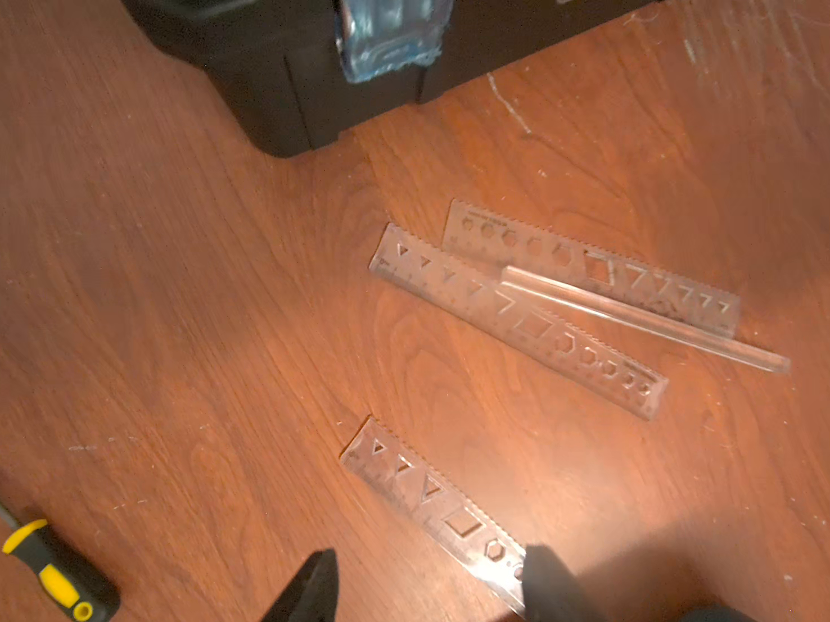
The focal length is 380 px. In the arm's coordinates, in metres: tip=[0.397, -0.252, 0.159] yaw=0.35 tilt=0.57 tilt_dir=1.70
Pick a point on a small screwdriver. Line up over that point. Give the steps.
Small screwdriver: pixel (54, 574)
Where the gripper would land: (404, 450)
Offset right in the image ~ -0.181 m
Offset up in the image ~ -0.051 m
Image right, in the arm's axes = (cos(yaw), sin(yaw)) = (cos(0.35), sin(0.35)) = (0.939, 0.343)
Image up, in the arm's axes = (-sin(yaw), cos(yaw)) = (-0.343, 0.939)
Move = offset right * image right + offset up * image up = -0.181 * (0.939, 0.343) + (-0.051) * (-0.343, 0.939) = (-0.152, -0.110) m
Target = tip + move = (0.397, -0.252) + (-0.152, -0.110) = (0.245, -0.362) m
Length of the move = sqrt((-0.152)**2 + (-0.110)**2) = 0.188 m
Lined up before the move (within 0.02 m)? 0.188 >= 0.02, so no
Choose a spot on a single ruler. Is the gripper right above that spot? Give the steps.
Single ruler: pixel (427, 502)
Where the gripper would land: (404, 450)
Offset right in the image ~ 0.015 m
Offset up in the image ~ -0.030 m
Image right, in the arm's axes = (cos(yaw), sin(yaw)) = (cos(0.35), sin(0.35)) = (0.939, 0.343)
Image up, in the arm's axes = (-sin(yaw), cos(yaw)) = (-0.343, 0.939)
Move = offset right * image right + offset up * image up = 0.015 * (0.939, 0.343) + (-0.030) * (-0.343, 0.939) = (0.024, -0.023) m
Target = tip + move = (0.397, -0.252) + (0.024, -0.023) = (0.421, -0.275) m
Length of the move = sqrt(0.024**2 + (-0.023)**2) = 0.033 m
Lined up (within 0.02 m)? 0.033 >= 0.02, so no
